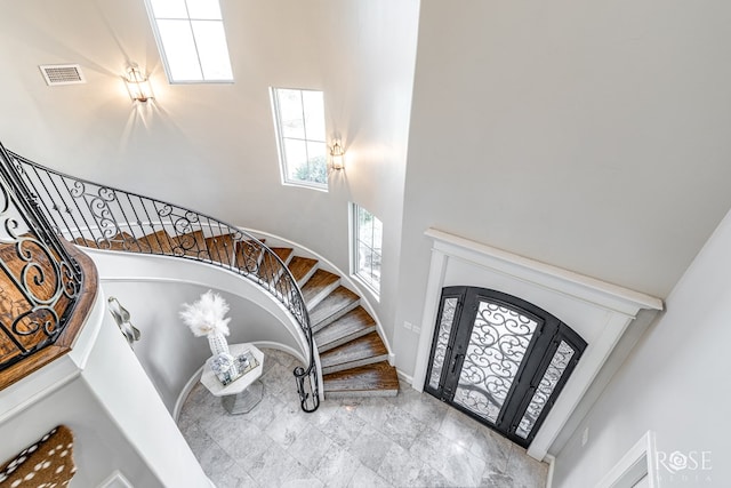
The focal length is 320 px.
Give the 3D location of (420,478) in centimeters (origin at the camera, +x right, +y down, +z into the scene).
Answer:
(67, 285, 387)

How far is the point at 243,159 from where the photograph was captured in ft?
17.6

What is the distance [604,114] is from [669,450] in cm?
207

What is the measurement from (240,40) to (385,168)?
282 cm

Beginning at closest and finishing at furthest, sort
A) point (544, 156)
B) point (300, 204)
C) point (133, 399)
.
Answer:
point (133, 399), point (544, 156), point (300, 204)

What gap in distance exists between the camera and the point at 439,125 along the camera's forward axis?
2.80 metres

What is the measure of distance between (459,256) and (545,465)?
297 centimetres

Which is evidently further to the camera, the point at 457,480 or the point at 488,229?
the point at 457,480

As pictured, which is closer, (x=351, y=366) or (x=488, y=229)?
(x=488, y=229)

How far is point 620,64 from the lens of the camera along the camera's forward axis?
1.98m

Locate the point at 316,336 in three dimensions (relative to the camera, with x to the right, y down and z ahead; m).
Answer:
(-0.80, 1.52, 5.23)

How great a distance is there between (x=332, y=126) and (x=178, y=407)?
4.87 meters

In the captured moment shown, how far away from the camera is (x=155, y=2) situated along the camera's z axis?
438cm

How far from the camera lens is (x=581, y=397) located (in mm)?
3188

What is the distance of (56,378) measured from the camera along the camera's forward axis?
1.48 metres

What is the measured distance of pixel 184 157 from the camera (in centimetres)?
534

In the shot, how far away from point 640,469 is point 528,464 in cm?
217

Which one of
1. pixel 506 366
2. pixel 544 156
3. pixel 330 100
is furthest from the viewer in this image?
pixel 330 100

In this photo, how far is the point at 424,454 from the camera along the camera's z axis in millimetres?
4086

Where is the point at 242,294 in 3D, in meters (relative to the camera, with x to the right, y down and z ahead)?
(-1.97, 0.81, 5.10)

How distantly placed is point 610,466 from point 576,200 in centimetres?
211

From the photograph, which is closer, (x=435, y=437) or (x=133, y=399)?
(x=133, y=399)

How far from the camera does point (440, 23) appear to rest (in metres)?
2.46
